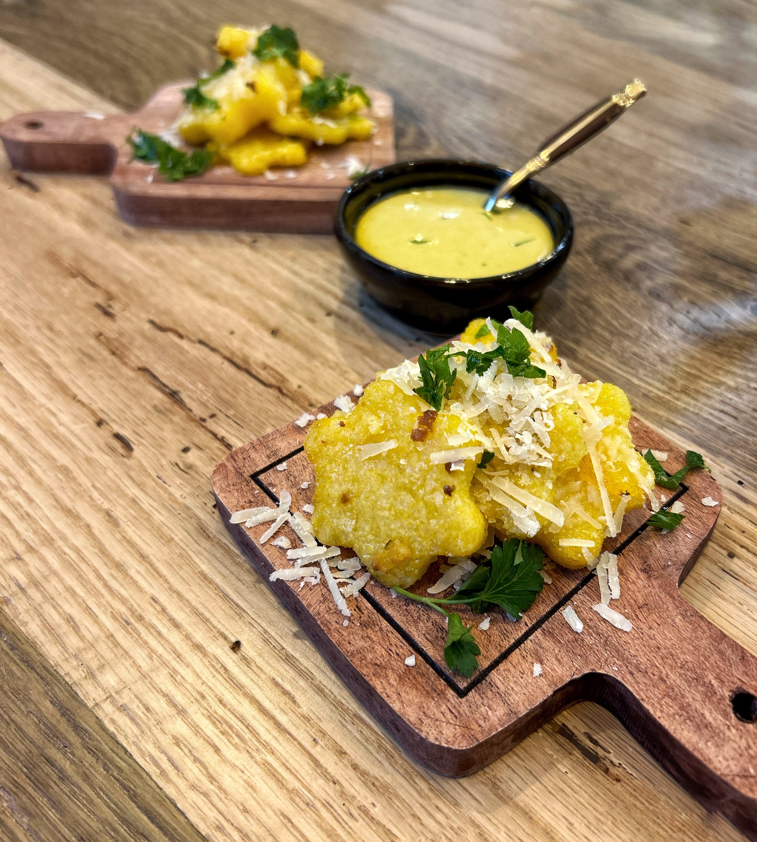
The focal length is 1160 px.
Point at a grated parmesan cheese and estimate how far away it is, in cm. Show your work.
Position in the image: (334, 589)
Edge pixels: (321, 559), (347, 616)
Size in the image = sqrt((347 - 321)^2 + (616 - 559)^2) = 63 px
True size: about 1.9 cm
Depth = focal length * true size / size in the image = 1160 * 1.9 / 63 = 35.0 cm
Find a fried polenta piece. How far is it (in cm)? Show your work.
Position in the image: (392, 486)
Edge pixels: (354, 410), (429, 563)
Size in the image = sqrt((429 - 354)^2 + (563 - 410)^2) = 170 px
True size: about 5.2 cm
Depth = focal length * true size / size in the image = 1160 * 5.2 / 170 = 35.5 cm
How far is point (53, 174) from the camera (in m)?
0.58
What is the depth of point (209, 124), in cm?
53.3
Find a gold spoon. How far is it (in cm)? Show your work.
Position in the image: (567, 141)
Edge pixels: (483, 207), (642, 82)
Size in the image = sqrt((642 - 483)^2 + (207 - 82)^2) = 202 px
True size: about 8.7 cm
Depth = focal length * true size / size in the image = 1160 * 8.7 / 202 = 50.0 cm
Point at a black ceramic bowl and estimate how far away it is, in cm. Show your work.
Position in the image: (449, 291)
Edge pixels: (336, 234), (563, 263)
Size in the image = sqrt((563 - 336)^2 + (263 - 234)^2) = 229 px
True size: about 9.2 cm
Depth = focal length * true size / size in the image = 1160 * 9.2 / 229 = 46.6 cm
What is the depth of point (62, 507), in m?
0.41
